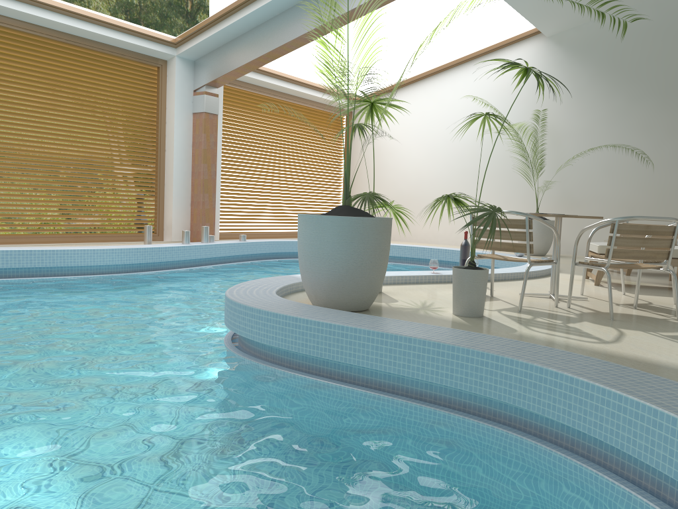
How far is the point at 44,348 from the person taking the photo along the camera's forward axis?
3.68 meters

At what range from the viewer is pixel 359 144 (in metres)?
14.0

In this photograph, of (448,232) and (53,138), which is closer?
(53,138)

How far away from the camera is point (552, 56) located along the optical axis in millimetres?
11250

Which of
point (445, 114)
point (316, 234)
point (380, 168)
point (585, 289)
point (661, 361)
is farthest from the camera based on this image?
point (380, 168)

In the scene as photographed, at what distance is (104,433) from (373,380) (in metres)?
1.37

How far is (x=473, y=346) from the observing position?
2.74m

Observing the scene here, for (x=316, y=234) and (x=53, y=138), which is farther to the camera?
(x=53, y=138)

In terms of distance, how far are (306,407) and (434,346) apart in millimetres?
682

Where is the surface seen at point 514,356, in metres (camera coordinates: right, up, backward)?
(0.78, -0.45, -2.59)

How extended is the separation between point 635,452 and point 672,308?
323cm

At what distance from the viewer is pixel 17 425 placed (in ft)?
7.97

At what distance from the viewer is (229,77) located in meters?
9.62

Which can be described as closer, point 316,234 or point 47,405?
point 47,405

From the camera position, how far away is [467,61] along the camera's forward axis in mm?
12272

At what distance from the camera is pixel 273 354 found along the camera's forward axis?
11.8ft

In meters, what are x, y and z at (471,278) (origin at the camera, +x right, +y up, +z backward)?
(0.89, -0.16, -3.93)

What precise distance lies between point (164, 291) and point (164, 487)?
4.39 meters

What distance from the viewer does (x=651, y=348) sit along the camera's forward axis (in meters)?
3.25

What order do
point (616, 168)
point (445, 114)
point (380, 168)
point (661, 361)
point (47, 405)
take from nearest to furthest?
point (47, 405) < point (661, 361) < point (616, 168) < point (445, 114) < point (380, 168)

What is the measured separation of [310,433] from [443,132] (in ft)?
36.0

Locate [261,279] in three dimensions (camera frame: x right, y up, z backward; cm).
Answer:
(-64, -21, -488)

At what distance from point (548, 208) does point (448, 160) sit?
238 cm
